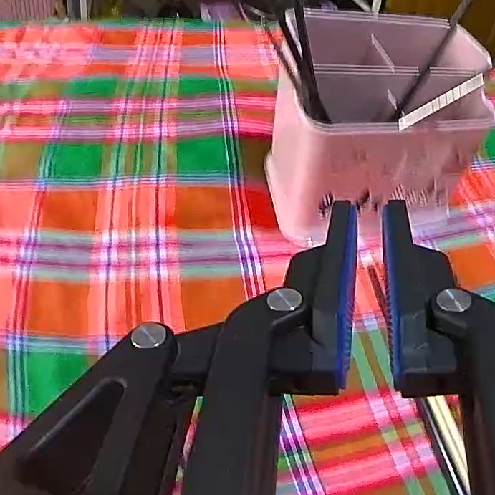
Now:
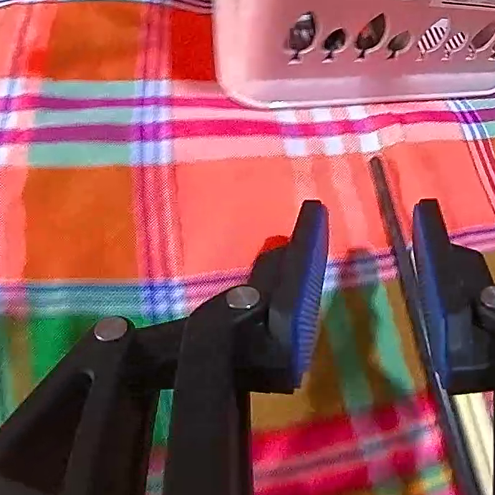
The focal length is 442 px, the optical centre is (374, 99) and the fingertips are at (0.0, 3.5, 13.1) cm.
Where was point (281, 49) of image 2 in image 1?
[315, 212]
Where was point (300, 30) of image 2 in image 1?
[324, 201]
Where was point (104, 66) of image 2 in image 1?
[213, 222]
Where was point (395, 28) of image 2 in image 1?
[374, 193]
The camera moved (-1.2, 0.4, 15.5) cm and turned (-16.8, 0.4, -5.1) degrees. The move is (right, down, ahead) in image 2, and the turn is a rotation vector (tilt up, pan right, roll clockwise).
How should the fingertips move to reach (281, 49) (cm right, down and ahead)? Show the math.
In image 1: (315, 212)
Lens distortion: too large to triangulate
Depth by eye ≈ 16.2 cm
Right of the camera = (x - centre x) × depth / focal length = (281 - 374) × 16.2 / 442 = -3.4 cm
Down from the camera = (y - centre y) × depth / focal length = (49 - 99) × 16.2 / 442 = -1.8 cm
Offset = (right, down, depth) - fingertips = (-3.4, -1.8, 16.2) - (0.0, 3.5, 13.1) = (-3.4, -5.3, 3.1) cm
Between the fingers? no
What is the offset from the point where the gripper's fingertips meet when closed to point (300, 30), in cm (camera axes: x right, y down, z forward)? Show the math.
In image 1: (324, 201)
Lens distortion: too large to triangulate
Depth by eye ≈ 15.7 cm
Right of the camera = (x - centre x) × depth / focal length = (300 - 374) × 15.7 / 442 = -2.6 cm
Down from the camera = (y - centre y) × depth / focal length = (30 - 99) × 15.7 / 442 = -2.5 cm
Offset = (right, down, depth) - fingertips = (-2.6, -2.5, 15.7) - (0.0, 3.5, 13.1) = (-2.6, -6.0, 2.6) cm
Between the fingers? no
